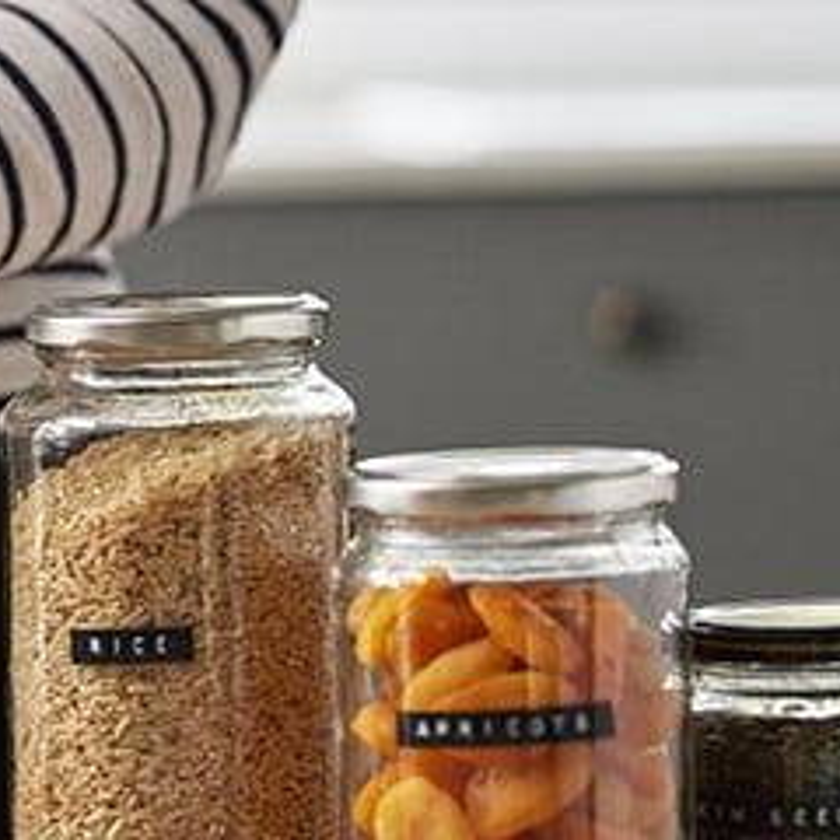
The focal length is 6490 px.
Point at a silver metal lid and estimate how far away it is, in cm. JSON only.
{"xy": [512, 481], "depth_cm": 167.4}
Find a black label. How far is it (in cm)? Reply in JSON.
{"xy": [505, 726], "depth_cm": 167.4}
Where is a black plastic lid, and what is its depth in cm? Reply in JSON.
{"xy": [813, 631], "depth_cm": 172.1}
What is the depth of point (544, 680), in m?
1.67
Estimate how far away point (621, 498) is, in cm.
167.8
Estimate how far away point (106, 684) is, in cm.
176.5
